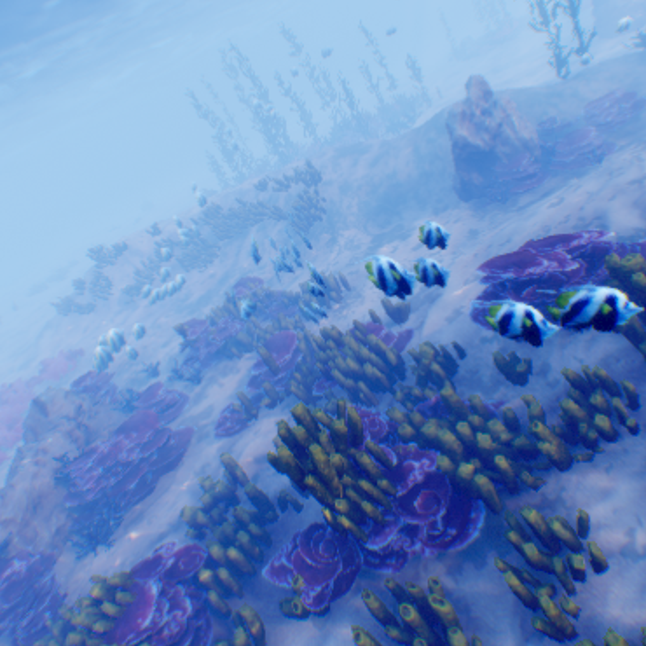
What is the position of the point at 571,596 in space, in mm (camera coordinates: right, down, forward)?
(2158, 2310, 5246)

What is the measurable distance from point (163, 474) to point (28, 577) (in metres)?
2.53

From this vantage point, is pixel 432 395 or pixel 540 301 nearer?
pixel 540 301

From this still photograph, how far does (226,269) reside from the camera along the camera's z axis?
20295 mm

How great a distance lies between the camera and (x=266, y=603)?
7.27 m

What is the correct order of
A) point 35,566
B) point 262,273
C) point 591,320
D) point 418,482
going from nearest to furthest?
point 591,320
point 418,482
point 35,566
point 262,273

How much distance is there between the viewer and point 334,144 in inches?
1210

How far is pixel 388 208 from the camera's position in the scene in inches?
674

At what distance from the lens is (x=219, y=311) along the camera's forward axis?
14645 mm

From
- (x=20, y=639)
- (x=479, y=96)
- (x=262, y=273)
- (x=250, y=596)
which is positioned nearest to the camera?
(x=250, y=596)

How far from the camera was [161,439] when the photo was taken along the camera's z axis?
11380 millimetres

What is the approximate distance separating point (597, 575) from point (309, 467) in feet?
8.81

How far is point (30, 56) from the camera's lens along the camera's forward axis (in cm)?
3000

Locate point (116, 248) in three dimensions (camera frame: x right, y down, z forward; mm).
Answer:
(-8717, -3250, 23324)

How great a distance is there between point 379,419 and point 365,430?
552 millimetres

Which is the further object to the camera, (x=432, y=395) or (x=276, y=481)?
(x=276, y=481)

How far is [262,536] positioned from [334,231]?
11.5m

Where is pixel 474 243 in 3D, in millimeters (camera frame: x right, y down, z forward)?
(3192, -1738, 11676)

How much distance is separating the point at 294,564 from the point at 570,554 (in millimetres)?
2994

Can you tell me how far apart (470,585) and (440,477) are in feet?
3.32

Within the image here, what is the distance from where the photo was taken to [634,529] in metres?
5.23

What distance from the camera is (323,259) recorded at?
16917mm

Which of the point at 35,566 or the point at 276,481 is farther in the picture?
the point at 35,566
